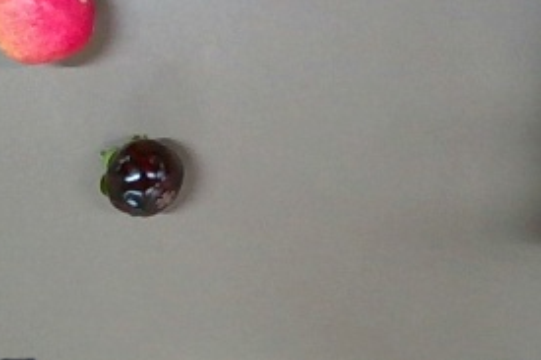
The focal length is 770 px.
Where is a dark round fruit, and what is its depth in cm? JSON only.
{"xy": [140, 183], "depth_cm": 57.7}
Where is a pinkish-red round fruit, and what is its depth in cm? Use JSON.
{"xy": [40, 8], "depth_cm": 54.6}
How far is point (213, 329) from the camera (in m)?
0.642
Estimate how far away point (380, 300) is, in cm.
63.3
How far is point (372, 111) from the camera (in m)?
0.613
